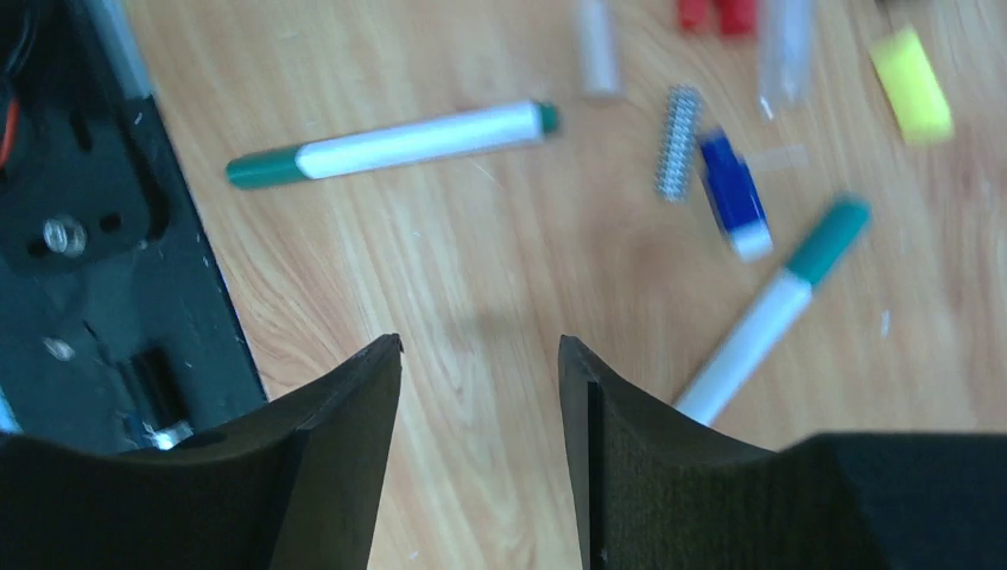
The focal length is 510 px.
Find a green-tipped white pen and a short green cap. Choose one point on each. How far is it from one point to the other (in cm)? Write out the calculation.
Green-tipped white pen: pixel (508, 125), depth ≈ 17.2 cm
Short green cap: pixel (830, 240), depth ≈ 16.6 cm
Offset in the image plane ≈ 11.3 cm
Depth offset = 17.2 - 16.6 = 0.6 cm
Total distance = √(offset in the image plane² + depth offset²) = √(11.3² + 0.6²) = 11.3 cm
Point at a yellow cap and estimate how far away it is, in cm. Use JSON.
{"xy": [904, 68], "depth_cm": 15.6}
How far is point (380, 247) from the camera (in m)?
0.196
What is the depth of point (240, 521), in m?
0.058
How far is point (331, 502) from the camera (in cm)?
8.8
